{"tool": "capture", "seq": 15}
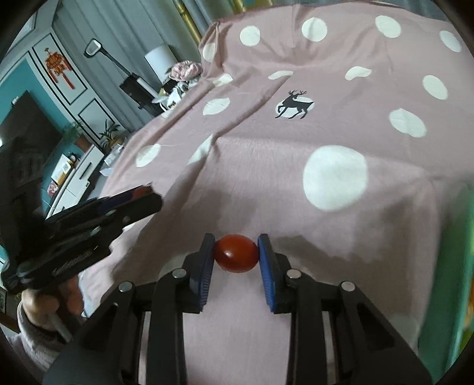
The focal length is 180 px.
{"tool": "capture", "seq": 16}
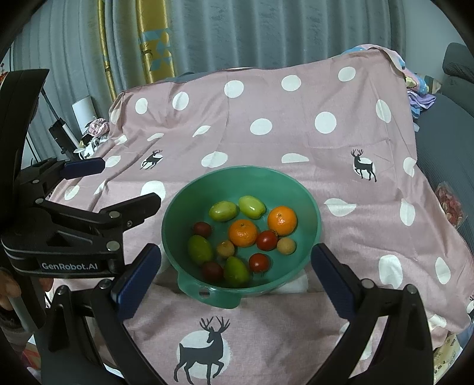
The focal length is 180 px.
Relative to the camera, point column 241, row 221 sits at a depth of 267 mm.
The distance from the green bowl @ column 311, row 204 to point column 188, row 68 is 1034 mm.
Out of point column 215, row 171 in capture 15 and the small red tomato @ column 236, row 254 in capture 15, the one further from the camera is point column 215, row 171 in capture 15.
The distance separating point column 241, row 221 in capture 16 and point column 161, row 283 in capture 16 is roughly 147 mm.
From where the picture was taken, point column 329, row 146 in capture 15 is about 166 mm away.
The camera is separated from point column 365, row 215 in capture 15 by 131 mm.
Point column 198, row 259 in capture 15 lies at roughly 90 mm from the camera.
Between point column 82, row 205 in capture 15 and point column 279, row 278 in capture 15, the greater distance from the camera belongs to point column 82, row 205 in capture 15.
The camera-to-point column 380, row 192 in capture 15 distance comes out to 130 mm.
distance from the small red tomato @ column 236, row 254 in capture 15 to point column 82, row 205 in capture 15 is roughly 170 mm
